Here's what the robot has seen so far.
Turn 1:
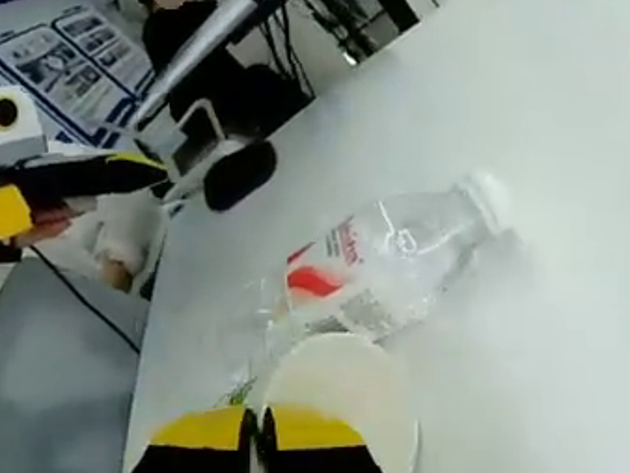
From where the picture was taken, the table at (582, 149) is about 18.3 cm away.
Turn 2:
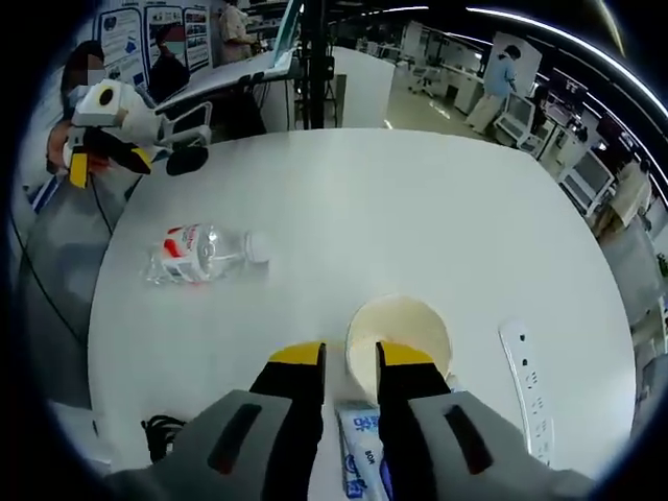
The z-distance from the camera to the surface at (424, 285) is 23.0 cm.
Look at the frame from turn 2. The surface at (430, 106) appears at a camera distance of 289.2 cm.
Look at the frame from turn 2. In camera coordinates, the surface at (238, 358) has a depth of 16.7 cm.
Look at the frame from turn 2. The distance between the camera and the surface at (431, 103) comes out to 298.8 cm.
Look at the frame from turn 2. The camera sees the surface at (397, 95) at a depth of 299.3 cm.
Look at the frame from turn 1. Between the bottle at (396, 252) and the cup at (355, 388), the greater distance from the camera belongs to the bottle.
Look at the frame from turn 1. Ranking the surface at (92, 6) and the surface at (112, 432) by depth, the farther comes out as the surface at (92, 6).
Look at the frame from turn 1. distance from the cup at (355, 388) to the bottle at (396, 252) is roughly 6.3 cm
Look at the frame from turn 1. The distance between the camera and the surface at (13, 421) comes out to 24.7 cm.
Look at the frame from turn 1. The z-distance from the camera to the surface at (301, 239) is 30.3 cm.
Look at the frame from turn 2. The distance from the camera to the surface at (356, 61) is 127.7 cm.
